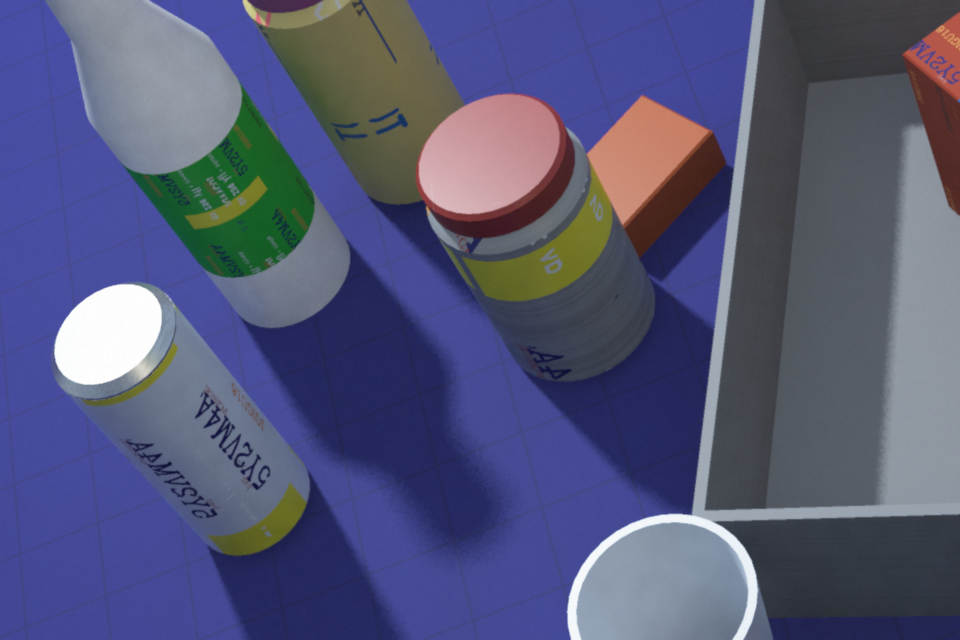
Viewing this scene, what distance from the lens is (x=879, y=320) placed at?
86.9 cm

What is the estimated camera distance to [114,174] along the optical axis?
42.46 inches

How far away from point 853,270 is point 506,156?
158 mm

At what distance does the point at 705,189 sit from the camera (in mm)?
941

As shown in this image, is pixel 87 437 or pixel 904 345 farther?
pixel 87 437

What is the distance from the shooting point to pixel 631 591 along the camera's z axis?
0.774m

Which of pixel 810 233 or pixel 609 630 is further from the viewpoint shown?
pixel 810 233

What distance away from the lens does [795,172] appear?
918 millimetres

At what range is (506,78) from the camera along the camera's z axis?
1021mm

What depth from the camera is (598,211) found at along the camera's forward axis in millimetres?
848

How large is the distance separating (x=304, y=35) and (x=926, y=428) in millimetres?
298

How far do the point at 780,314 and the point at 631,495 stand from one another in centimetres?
9.5

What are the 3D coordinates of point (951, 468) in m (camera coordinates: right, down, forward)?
(0.177, 0.056, 0.820)

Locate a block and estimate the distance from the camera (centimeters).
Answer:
(654, 168), 92.6 centimeters

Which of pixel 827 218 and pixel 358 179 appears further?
pixel 358 179

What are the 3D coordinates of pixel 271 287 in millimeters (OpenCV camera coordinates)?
(-92, -14, 960)

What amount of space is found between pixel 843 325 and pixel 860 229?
0.047 metres

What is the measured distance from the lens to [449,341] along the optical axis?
0.944 m
